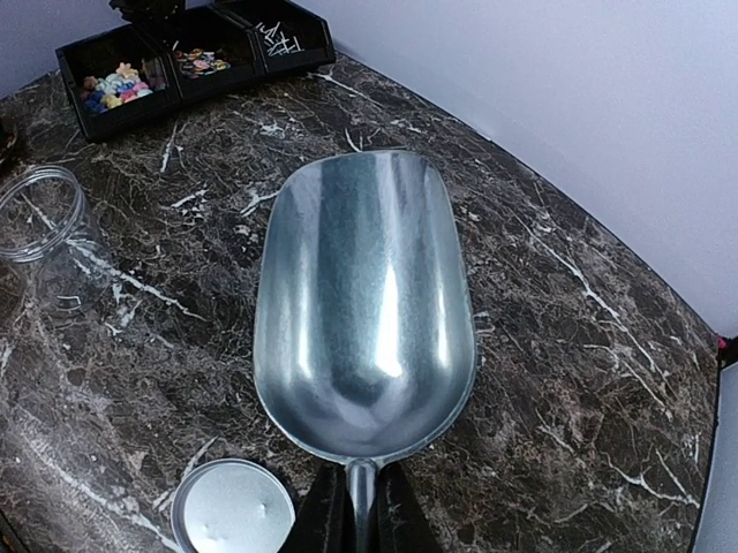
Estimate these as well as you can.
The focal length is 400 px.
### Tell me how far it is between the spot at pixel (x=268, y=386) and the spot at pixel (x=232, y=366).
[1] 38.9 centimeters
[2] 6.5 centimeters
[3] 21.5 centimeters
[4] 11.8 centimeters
3

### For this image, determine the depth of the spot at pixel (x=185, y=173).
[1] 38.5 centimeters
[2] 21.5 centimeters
1

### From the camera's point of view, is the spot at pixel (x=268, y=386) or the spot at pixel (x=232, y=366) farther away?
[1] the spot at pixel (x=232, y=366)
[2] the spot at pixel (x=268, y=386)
1

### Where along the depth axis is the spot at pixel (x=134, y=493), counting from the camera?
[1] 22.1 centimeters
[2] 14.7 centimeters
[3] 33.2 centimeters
1

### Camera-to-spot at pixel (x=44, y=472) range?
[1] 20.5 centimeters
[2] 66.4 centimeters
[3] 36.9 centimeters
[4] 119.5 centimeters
1

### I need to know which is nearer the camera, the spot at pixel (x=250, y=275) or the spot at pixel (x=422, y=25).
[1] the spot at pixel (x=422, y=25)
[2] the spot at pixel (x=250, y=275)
2

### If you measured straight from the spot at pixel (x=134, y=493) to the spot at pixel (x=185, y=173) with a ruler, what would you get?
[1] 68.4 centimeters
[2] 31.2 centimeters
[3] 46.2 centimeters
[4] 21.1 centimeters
2

